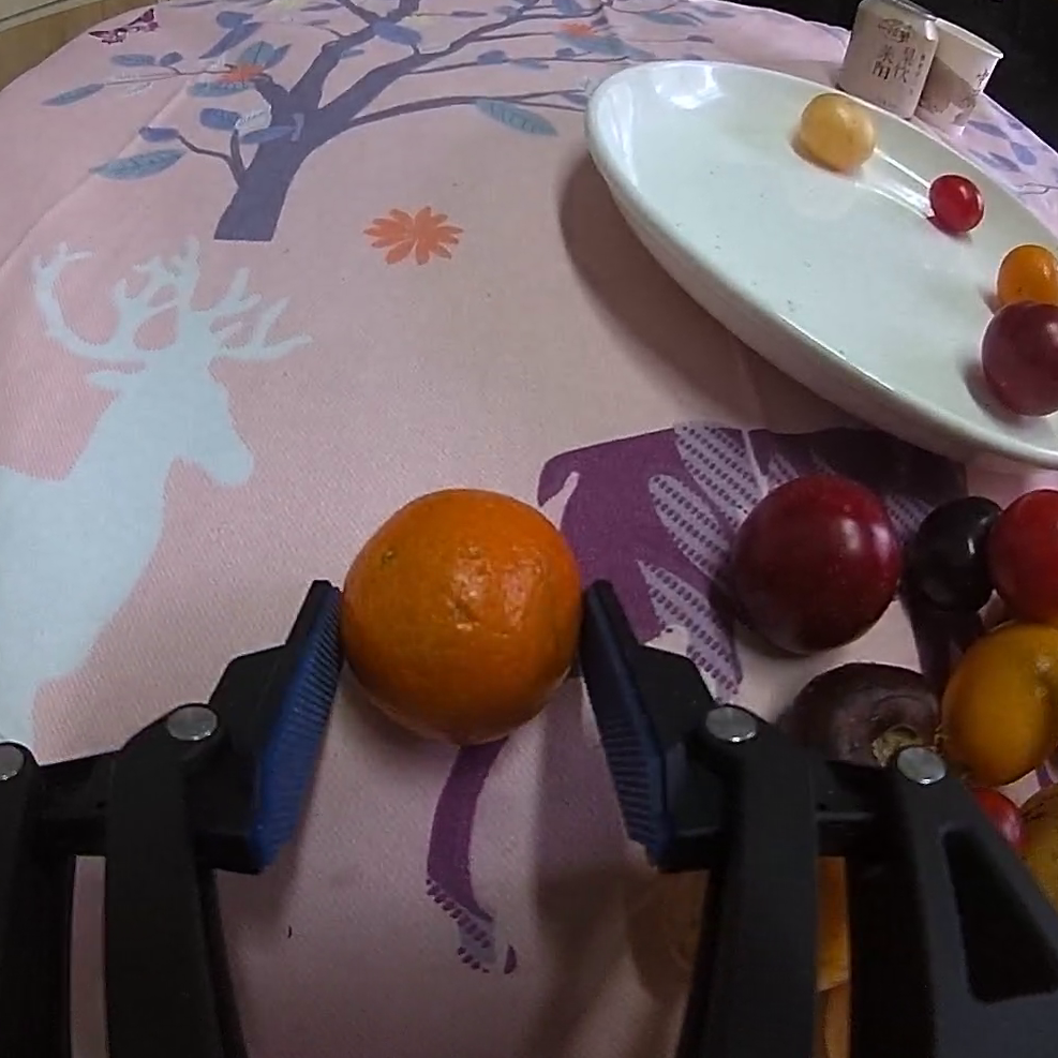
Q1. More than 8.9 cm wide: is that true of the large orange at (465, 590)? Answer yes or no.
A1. no

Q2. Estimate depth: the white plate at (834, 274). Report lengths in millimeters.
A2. 213 mm.

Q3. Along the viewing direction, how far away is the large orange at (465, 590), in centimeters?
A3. Approximately 9.9 cm.

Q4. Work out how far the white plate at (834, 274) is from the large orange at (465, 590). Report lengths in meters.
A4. Around 0.200 m.

